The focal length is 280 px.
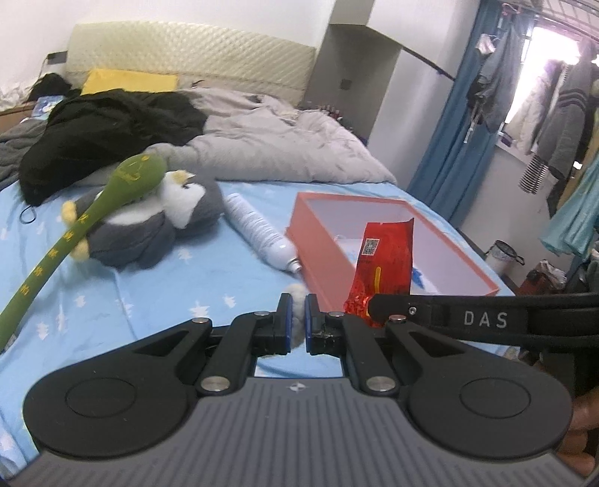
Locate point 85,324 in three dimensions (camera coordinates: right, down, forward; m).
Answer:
(-0.300, 0.125, 0.295)

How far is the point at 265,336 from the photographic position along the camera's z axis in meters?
0.093

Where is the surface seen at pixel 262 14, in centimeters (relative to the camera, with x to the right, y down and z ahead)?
(-25.7, -156.3, 152.3)

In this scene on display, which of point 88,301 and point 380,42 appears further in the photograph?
point 380,42

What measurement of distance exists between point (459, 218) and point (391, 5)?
6.013 feet

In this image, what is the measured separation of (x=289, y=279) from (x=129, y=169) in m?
0.340

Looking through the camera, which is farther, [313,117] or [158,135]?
[313,117]

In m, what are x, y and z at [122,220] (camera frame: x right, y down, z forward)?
(-0.279, -0.024, 0.382)

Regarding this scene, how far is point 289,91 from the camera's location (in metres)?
1.910

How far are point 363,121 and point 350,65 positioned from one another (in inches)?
20.18

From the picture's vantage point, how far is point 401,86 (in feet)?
5.863

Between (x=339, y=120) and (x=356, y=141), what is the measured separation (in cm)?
89.2

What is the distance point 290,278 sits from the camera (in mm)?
505

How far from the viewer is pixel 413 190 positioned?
2.499 meters

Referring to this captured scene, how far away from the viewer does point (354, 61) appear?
6.424 feet

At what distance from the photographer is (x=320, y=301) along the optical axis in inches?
17.85

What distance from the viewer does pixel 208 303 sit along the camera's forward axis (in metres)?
0.410

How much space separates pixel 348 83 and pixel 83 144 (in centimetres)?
213.3

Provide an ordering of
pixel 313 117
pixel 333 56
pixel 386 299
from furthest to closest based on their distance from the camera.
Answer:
pixel 333 56 → pixel 313 117 → pixel 386 299

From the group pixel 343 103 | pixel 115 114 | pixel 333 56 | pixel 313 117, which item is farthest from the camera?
pixel 343 103

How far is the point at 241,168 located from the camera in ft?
2.393

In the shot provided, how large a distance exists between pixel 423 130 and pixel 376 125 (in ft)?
1.859

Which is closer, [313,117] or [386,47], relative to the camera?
[313,117]
